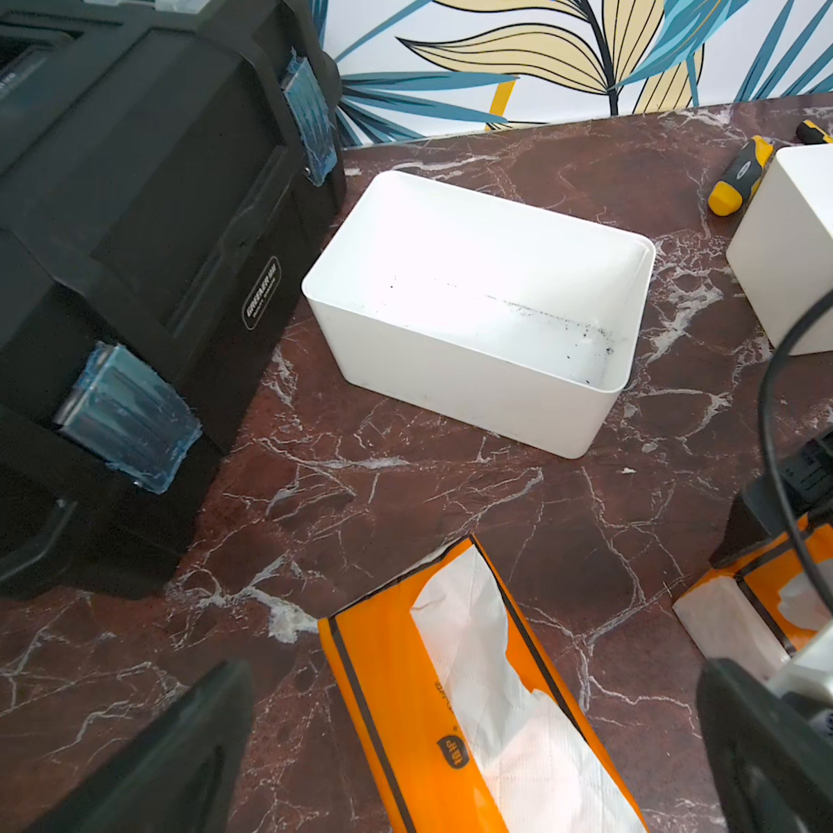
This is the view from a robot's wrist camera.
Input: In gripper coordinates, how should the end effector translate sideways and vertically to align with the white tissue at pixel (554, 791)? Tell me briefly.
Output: The gripper should go 34mm right and 129mm down.
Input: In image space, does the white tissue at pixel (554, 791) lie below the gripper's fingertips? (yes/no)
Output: Yes.
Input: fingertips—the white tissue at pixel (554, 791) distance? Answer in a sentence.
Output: The Euclidean distance from the gripper fingertips to the white tissue at pixel (554, 791) is 140mm.
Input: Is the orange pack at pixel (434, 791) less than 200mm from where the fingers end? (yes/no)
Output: Yes
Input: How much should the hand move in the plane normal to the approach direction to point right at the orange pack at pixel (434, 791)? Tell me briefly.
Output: You'd move 16mm left and 127mm down.
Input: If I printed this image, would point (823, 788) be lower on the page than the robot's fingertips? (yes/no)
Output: Yes.
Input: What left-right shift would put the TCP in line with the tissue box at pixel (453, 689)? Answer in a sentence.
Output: To be in line with the tissue box at pixel (453, 689), the fingertips should slide 9mm left.
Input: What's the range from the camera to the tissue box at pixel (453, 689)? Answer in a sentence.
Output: The picture puts the tissue box at pixel (453, 689) at a depth of 206mm.
